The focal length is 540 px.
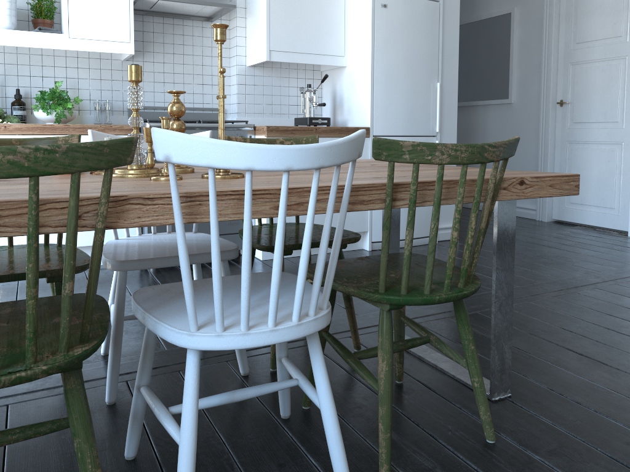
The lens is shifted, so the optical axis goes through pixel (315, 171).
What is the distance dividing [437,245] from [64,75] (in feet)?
9.47

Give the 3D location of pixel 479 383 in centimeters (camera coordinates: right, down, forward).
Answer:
(44, 57, 146)

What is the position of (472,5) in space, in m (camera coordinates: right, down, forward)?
(1.74, -1.83, 5.97)

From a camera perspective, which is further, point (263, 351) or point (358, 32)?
point (358, 32)

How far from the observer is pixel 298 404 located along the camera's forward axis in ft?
5.46

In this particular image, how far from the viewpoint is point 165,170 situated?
4.51ft

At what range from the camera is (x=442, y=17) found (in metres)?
4.11

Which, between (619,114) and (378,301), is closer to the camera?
(378,301)

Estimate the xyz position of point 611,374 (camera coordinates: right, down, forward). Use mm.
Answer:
(1036, 710, 1891)

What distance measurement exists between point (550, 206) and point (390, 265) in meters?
4.10

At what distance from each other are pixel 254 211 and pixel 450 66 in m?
3.39

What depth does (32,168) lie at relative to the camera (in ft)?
2.75

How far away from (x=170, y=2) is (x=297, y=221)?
202 cm

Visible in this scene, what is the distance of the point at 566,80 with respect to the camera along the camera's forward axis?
198 inches

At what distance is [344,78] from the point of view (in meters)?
4.08

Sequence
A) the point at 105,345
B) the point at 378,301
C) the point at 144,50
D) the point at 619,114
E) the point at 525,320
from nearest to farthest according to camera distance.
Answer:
the point at 378,301, the point at 105,345, the point at 525,320, the point at 144,50, the point at 619,114

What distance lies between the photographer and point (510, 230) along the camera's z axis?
5.51 feet

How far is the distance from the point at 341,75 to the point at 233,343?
10.6 ft

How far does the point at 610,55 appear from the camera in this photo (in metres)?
4.63

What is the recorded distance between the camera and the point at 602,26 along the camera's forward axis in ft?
15.4

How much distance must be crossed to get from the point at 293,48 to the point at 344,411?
8.93 ft

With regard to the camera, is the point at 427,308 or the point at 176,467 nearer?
the point at 176,467

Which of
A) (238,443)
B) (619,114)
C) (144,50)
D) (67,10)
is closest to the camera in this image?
(238,443)
